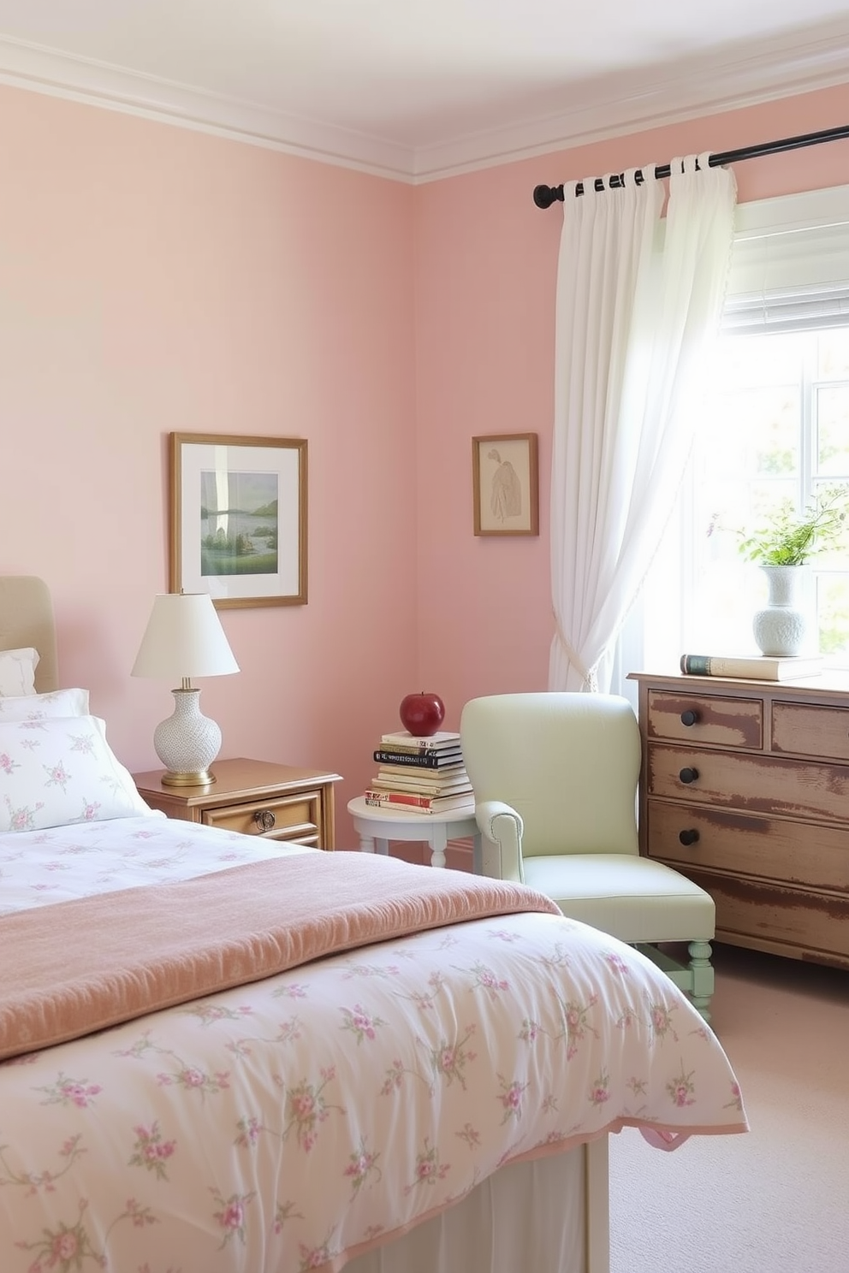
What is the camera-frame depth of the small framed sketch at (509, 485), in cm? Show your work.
Edges: (505, 434), (506, 536)
Physical span across the view ≈ 37.8 cm
Span in the image = √((506 − 505)² + (536 − 434)²) = 102 px
Focal length ≈ 1290 px
Distance = focal length × physical span / span in the image = 1290 × 37.8 / 102 = 478.1 cm
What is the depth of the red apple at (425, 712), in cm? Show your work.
Edges: (399, 713), (445, 713)
Physical span across the view ≈ 15.1 cm
Span in the image = 445 − 399 = 46 px
Distance = focal length × physical span / span in the image = 1290 × 15.1 / 46 = 423.5 cm
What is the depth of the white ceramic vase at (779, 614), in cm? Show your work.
Edges: (780, 565), (778, 658)
Physical span across the view ≈ 28.8 cm
Span in the image = √((780 − 778)² + (658 − 565)²) = 93 px
Distance = focal length × physical span / span in the image = 1290 × 28.8 / 93 = 399.5 cm
